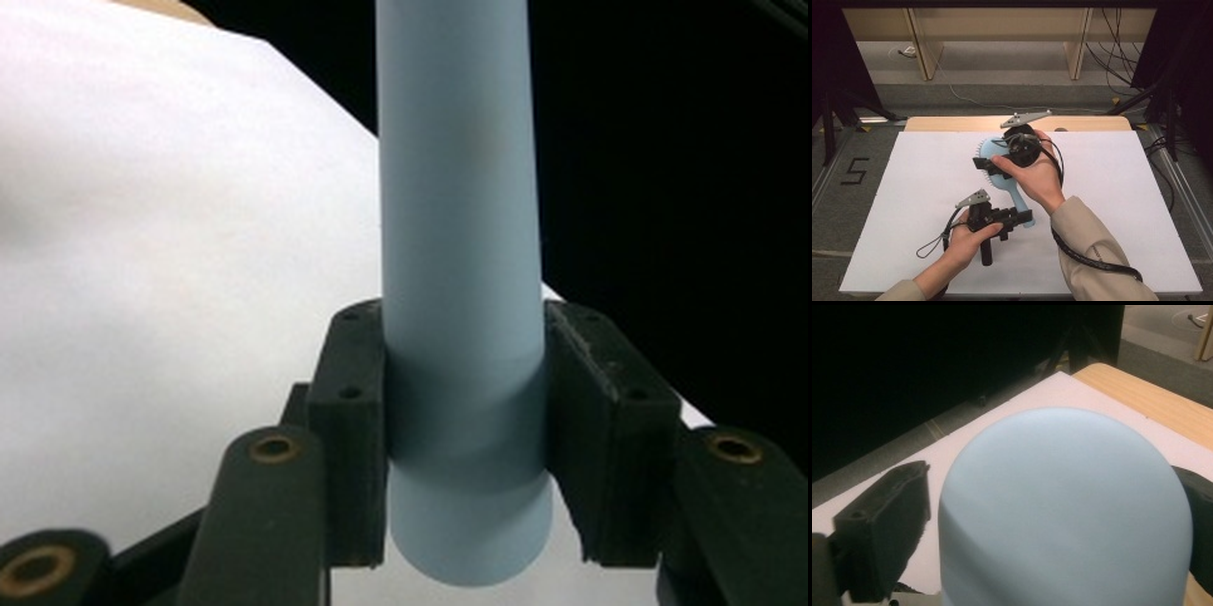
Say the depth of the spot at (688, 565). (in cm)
6.7 cm
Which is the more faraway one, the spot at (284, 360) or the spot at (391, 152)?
the spot at (284, 360)
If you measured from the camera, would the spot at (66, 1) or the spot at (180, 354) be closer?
the spot at (180, 354)
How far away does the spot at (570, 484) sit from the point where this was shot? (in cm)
8.5 cm
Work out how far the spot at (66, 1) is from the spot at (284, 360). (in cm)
28.8 cm
